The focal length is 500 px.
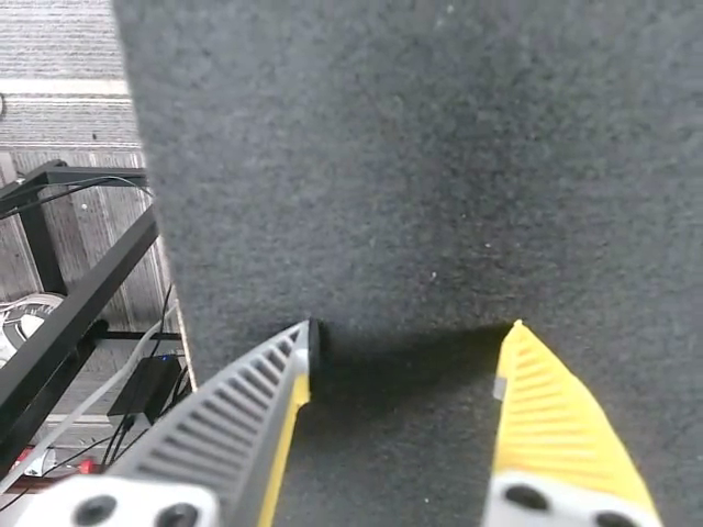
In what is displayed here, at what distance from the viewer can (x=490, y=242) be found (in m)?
0.10

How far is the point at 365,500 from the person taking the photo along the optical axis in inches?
6.00

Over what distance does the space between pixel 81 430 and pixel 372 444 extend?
1350mm

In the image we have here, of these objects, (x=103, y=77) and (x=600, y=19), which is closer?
(x=600, y=19)

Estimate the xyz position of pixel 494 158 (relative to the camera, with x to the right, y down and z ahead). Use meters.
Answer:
(0.030, -0.019, 0.096)

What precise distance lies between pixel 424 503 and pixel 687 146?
11.9 cm

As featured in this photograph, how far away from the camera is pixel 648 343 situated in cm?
11.9

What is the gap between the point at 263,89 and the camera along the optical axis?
0.09 meters

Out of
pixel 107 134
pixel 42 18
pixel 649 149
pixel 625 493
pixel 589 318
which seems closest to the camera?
pixel 625 493

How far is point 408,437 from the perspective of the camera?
138 millimetres

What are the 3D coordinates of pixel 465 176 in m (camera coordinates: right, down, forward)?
(0.025, -0.016, 0.098)

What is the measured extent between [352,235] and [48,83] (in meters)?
0.97

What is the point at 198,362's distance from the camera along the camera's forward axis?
12.4 centimetres

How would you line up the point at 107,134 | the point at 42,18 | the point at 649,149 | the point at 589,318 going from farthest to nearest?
1. the point at 107,134
2. the point at 42,18
3. the point at 589,318
4. the point at 649,149

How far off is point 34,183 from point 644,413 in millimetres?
1014

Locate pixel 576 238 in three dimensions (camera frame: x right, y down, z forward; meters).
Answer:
(0.049, -0.004, 0.104)

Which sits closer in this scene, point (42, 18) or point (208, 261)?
point (208, 261)

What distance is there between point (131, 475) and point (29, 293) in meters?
1.16

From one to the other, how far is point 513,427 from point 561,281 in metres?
0.04

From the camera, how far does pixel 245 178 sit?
0.323ft

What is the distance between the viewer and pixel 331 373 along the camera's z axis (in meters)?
0.13

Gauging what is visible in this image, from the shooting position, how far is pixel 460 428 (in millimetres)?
136

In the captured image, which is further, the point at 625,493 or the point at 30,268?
the point at 30,268
